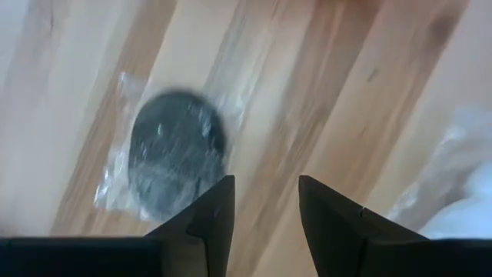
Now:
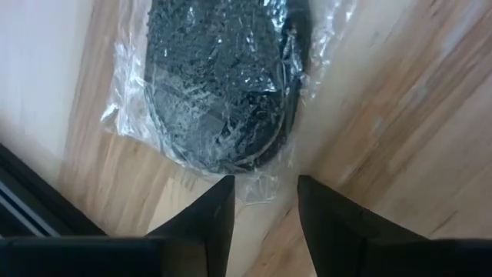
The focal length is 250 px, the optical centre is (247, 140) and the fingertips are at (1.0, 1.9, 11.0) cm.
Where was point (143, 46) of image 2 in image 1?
[127, 146]
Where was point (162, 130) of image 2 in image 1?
[140, 200]
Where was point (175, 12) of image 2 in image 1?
[150, 129]
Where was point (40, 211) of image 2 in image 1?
out of view
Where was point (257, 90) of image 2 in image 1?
[199, 168]
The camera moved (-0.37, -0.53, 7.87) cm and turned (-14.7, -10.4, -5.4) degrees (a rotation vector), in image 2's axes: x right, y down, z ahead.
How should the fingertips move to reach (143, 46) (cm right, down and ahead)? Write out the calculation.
Same point in image 1: (127, 146)
Lens distortion: small
Corrected for the turn = (127, 146) rotated by (14.7, 10.4, 5.4) degrees = (179, 73)
Parallax in x = 179 − 143 = 36 px
Pixels from centre = 179 − 247 = -68 px
Depth = (focal length × move right − pixels from centre × move ahead) / parallax = (250 × (-0.37) − (-68) × 7.87) / 36 = (-92.5 − (-535.16)) / 36 = 442.66 / 36 = 12.3 cm
Right of the camera = (x − centre x) × depth / focal length = (143 − 247) × 12.3 / 250 = -5.1 cm
Down from the camera = (y − centre y) × depth / focal length = (46 − 140) × 12.3 / 250 = -4.6 cm
From the fingertips = (right, down, depth) − fingertips = (-5.1, -4.6, 12.3) − (1.0, 1.9, 11.0) = (-6.1, -6.5, 1.3) cm
Would the fingertips close on that exact spot? no
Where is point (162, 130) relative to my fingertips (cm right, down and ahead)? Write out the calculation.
Same point in image 1: (140, 200)
Lens distortion: small
Corrected for the turn = (140, 200) rotated by (14.7, 10.4, 5.4) degrees = (190, 126)
Parallax in x = 190 − 162 = 28 px
Pixels from centre = 190 − 247 = -57 px
Depth = (focal length × move right − pixels from centre × move ahead) / parallax = (250 × (-0.37) − (-57) × 7.87) / 28 = (-92.5 − (-448.59)) / 28 = 356.09 / 28 = 12.7 cm
Right of the camera = (x − centre x) × depth / focal length = (162 − 247) × 12.7 / 250 = -4.3 cm
Down from the camera = (y − centre y) × depth / focal length = (130 − 140) × 12.7 / 250 = -0.5 cm
From the fingertips = (right, down, depth) − fingertips = (-4.3, -0.5, 12.7) − (1.0, 1.9, 11.0) = (-5.3, -2.4, 1.7) cm
Would the fingertips close on that exact spot? no
